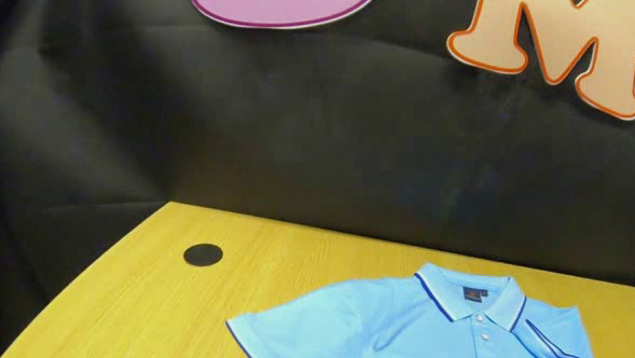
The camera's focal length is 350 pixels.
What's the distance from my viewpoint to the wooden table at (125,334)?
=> ~27 cm
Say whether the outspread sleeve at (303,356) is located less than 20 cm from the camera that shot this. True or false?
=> false
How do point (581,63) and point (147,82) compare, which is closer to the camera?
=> point (581,63)
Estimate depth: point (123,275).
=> ~36 cm
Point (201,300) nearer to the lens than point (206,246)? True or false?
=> true
